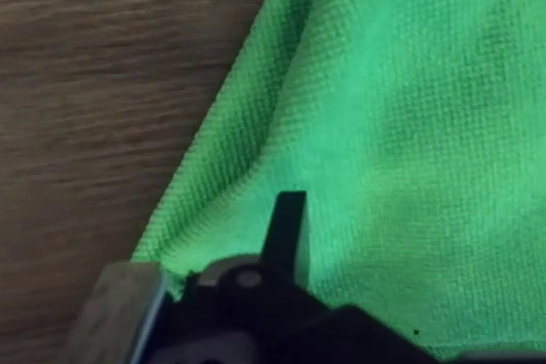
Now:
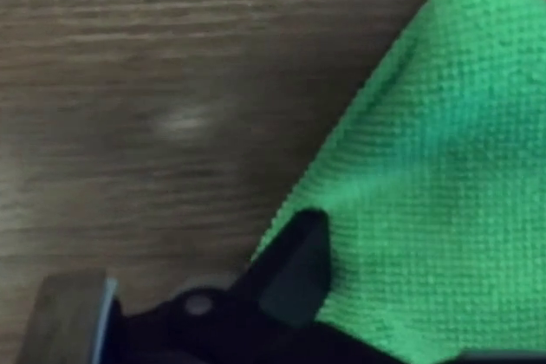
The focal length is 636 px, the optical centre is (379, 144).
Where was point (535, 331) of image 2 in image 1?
[413, 110]
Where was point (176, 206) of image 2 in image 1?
[103, 23]
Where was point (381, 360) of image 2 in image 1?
on the gripper
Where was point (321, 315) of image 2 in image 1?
on the gripper
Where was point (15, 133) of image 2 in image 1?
out of view
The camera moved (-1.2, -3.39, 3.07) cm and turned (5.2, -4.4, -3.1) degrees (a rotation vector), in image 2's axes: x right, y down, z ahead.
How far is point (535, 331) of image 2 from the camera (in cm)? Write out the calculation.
Match in image 1: (413, 110)
Lens distortion: small
Without the rotation = (413, 110) rotated by (-5.2, 4.4, 3.1) degrees = (462, 171)
Disparity in y = 171 - 331 = -160 px
Pixels from centre = 171 - 144 = 27 px
Depth = (focal length * move down - pixels from centre * move ahead) / disparity = (636 * (-3.39) - 27 * 3.07) / (-160) = (-2156.04 - 82.89) / (-160) = -2238.93 / (-160) = 14.0 cm
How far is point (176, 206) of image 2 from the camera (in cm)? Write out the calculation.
Match in image 1: (103, 23)
Lens distortion: small
Without the rotation = (103, 23) rotated by (-5.2, 4.4, 3.1) degrees = (168, 72)
Disparity in y = 72 - 206 = -134 px
Pixels from centre = 72 - 144 = -72 px
Depth = (focal length * move down - pixels from centre * move ahead) / disparity = (636 * (-3.39) - (-72) * 3.07) / (-134) = (-2156.04 - (-221.04)) / (-134) = -1935 / (-134) = 14.4 cm
